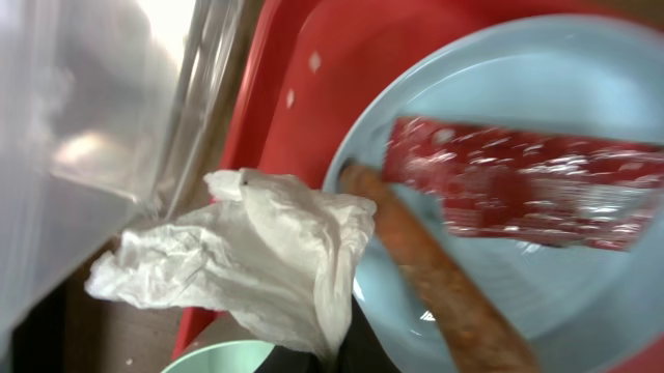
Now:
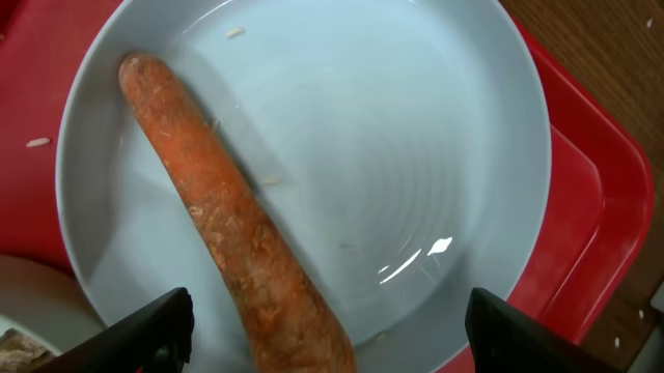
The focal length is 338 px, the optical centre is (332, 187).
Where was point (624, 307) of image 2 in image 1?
out of view
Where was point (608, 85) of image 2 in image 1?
out of view
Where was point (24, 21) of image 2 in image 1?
[269, 151]
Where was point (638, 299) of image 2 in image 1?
out of view
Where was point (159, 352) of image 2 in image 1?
on the gripper
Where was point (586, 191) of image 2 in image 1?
out of view
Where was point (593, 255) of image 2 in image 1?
out of view
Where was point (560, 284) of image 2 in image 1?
out of view
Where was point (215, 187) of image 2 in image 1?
[421, 252]
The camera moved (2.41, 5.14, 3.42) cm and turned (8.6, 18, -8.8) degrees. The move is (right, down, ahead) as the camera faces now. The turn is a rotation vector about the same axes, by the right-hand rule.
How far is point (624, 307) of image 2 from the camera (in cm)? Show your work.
Match in image 1: out of view, so can't triangulate
Depth by eye ≈ 21.1 cm
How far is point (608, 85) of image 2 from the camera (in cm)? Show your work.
Match in image 1: out of view, so can't triangulate
Depth by eye ≈ 17.6 cm
